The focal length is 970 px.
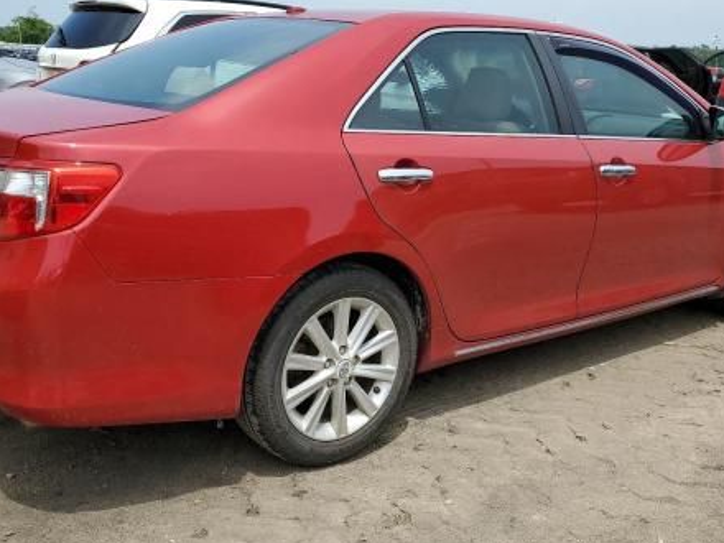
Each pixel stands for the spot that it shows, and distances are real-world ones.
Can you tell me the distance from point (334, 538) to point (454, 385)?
1.42m

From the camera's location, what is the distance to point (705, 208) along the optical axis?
15.5 ft

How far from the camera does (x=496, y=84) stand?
3.88 metres

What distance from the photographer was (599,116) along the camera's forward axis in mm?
4240

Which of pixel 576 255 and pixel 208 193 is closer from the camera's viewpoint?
pixel 208 193

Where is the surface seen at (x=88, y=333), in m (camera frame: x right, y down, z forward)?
(-0.78, 0.18, 2.78)

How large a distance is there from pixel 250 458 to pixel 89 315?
3.14ft

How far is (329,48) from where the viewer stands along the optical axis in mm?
3412

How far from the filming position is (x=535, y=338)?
13.3 ft

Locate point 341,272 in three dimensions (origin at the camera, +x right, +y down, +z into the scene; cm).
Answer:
(-7, 0, 327)

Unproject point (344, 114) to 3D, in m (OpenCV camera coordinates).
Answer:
(-0.06, -0.54, 3.31)

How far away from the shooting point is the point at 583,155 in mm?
4050

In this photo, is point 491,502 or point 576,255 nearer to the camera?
point 491,502

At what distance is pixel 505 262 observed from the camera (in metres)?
3.79

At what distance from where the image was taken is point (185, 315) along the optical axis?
2.93 metres

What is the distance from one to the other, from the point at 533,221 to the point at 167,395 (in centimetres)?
164

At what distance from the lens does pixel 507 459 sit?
355cm

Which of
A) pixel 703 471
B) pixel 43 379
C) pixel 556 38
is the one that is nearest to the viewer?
pixel 43 379

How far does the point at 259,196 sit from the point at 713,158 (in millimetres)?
2700

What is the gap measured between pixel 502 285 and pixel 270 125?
1.22 metres

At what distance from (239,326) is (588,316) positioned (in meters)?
1.86

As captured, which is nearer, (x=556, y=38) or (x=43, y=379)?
(x=43, y=379)

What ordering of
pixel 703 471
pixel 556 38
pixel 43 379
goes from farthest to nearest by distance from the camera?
1. pixel 556 38
2. pixel 703 471
3. pixel 43 379
